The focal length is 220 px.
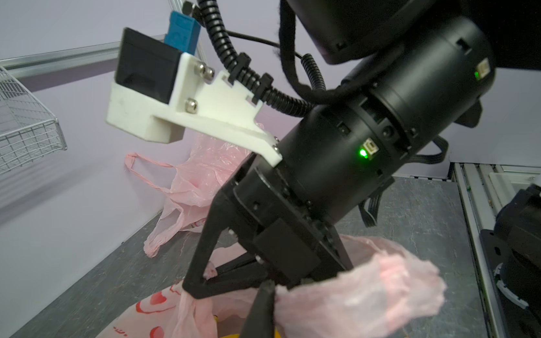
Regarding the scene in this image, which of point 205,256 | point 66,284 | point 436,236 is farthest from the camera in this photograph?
point 66,284

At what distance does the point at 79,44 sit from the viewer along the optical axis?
49.5 cm

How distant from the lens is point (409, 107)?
0.09m

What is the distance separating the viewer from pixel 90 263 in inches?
21.01

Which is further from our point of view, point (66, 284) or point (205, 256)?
point (66, 284)

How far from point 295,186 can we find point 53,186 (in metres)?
0.60

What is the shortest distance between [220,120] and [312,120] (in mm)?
48

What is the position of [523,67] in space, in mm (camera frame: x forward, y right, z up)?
(79, 98, 37)

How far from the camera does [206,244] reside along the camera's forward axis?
12.4cm

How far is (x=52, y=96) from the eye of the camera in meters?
0.47

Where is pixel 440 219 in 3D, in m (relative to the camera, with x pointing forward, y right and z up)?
(0.403, 0.329, -0.092)

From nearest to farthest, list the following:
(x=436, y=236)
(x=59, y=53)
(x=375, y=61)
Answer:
1. (x=375, y=61)
2. (x=436, y=236)
3. (x=59, y=53)

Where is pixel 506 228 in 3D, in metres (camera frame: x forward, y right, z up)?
(0.231, 0.267, -0.063)

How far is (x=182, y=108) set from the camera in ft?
0.37

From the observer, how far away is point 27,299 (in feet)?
1.50

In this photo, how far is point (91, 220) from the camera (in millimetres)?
536

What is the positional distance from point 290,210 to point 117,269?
558 millimetres

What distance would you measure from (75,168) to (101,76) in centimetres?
20.6

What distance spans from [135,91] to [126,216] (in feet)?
1.96

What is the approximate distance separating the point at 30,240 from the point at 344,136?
0.64 meters

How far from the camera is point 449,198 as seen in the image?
17.26 inches

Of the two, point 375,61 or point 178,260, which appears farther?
point 178,260

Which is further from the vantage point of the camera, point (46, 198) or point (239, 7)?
point (239, 7)
